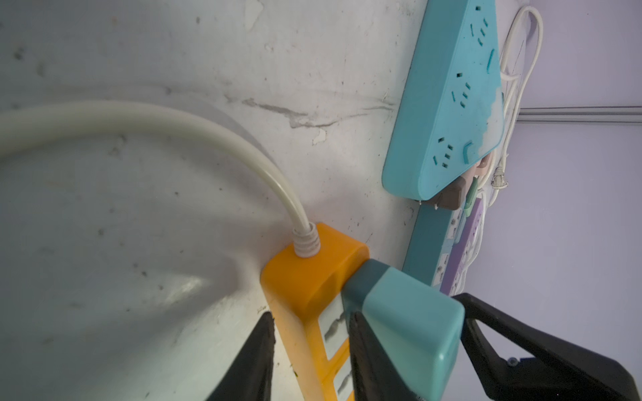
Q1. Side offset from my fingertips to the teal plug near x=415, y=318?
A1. Right: 3.9 centimeters.

